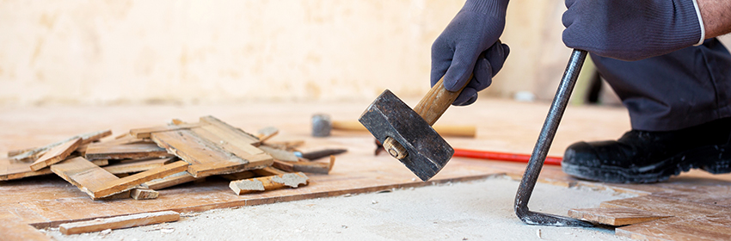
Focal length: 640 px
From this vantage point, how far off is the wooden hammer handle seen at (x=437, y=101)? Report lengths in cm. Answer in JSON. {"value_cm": 90.2}
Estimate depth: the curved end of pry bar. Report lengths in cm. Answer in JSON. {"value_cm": 85.9}
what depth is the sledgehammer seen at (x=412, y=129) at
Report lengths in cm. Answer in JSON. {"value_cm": 83.7}
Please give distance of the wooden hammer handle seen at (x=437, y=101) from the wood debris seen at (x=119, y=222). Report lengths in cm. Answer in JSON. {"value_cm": 44.4}
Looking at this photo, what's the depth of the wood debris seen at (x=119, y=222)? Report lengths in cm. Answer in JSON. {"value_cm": 78.2}
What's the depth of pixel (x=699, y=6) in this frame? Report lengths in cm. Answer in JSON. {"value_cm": 84.1}
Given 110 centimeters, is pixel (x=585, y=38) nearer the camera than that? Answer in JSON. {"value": true}
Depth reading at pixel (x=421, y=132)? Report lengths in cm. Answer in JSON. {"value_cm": 84.0}
